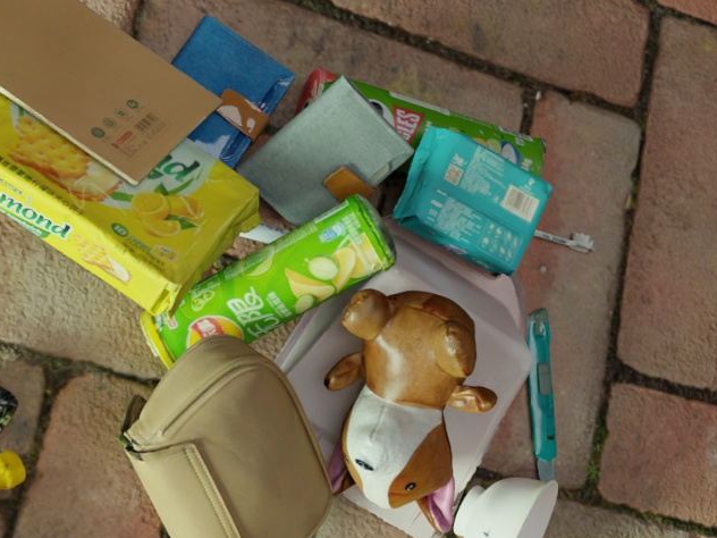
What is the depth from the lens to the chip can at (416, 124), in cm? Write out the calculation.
Opposite edges: (304, 86), (543, 164)
Actual span across the view ~ 23.8 cm
Span in pixels = sqrt((543 - 304)**2 + (164 - 86)**2) = 251 px
Focal length ~ 1040 px
Depth = focal length * actual span / span in pixels = 1040 * 23.8 / 251 = 98.6 cm
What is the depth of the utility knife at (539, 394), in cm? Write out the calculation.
Opposite edges: (537, 309), (545, 481)
Actual span across the view ~ 16.8 cm
Span in pixels = sqrt((545 - 537)**2 + (481 - 309)**2) = 172 px
Depth = focal length * actual span / span in pixels = 1040 * 16.8 / 172 = 101.6 cm
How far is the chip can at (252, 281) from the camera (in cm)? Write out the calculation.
Opposite edges: (153, 354), (384, 225)
Actual span across the view ~ 22.6 cm
Span in pixels = sqrt((384 - 153)**2 + (354 - 225)**2) = 265 px
Depth = focal length * actual span / span in pixels = 1040 * 22.6 / 265 = 88.7 cm
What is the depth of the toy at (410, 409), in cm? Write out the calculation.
Opposite edges: (435, 294), (436, 531)
Actual span across the view ~ 19.8 cm
Span in pixels = sqrt((436 - 435)**2 + (531 - 294)**2) = 237 px
Depth = focal length * actual span / span in pixels = 1040 * 19.8 / 237 = 86.9 cm
